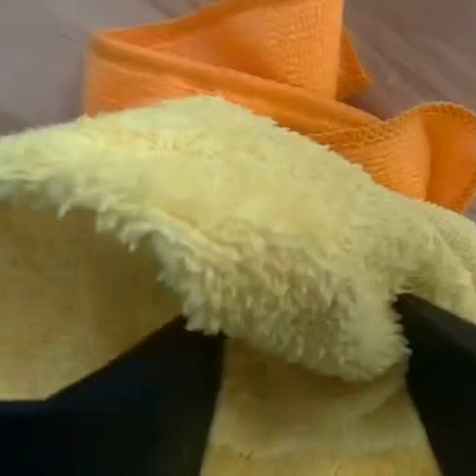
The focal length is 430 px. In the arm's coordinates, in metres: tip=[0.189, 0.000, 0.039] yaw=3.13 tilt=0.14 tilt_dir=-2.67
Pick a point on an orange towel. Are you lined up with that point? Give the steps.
Orange towel: pixel (259, 52)
Where the gripper would land: (316, 312)
Error right in the picture: about -0.011 m
Error up in the picture: about 0.064 m
Picture right, in the arm's axes = (cos(yaw), sin(yaw)) = (cos(3.13), sin(3.13)) = (-1.000, 0.012)
Picture up, in the arm's axes = (-sin(yaw), cos(yaw)) = (-0.012, -1.000)
Move = error right * picture right + error up * picture up = -0.011 * (-1.000, 0.012) + 0.064 * (-0.012, -1.000) = (0.010, -0.064) m
New position = tip + move = (0.189, 0.000) + (0.010, -0.064) = (0.199, -0.064) m
Distance to move = sqrt(0.010^2 + (-0.064)^2) = 0.065 m
Lined up (within 0.02 m)? 0.065 >= 0.02, so no
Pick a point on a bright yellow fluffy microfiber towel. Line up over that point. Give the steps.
Bright yellow fluffy microfiber towel: pixel (136, 217)
Where the gripper would land: (316, 312)
Error right in the picture: about -0.038 m
Error up in the picture: about 0.030 m
Picture right, in the arm's axes = (cos(yaw), sin(yaw)) = (cos(3.13), sin(3.13)) = (-1.000, 0.012)
Picture up, in the arm's axes = (-sin(yaw), cos(yaw)) = (-0.012, -1.000)
Move = error right * picture right + error up * picture up = -0.038 * (-1.000, 0.012) + 0.030 * (-0.012, -1.000) = (0.038, -0.030) m
New position = tip + move = (0.189, 0.000) + (0.038, -0.030) = (0.227, -0.030) m
Distance to move = sqrt(0.038^2 + (-0.030)^2) = 0.048 m
Already lined up (within 0.02 m)? 0.048 >= 0.02, so no
